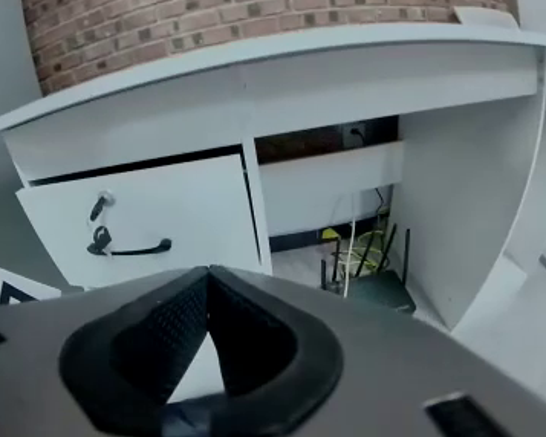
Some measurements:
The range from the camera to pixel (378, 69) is 21.1 centimetres.
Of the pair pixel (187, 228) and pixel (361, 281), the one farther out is pixel (361, 281).
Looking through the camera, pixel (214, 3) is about 49.1 centimetres away.
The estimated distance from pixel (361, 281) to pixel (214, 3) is 102.4 centimetres.
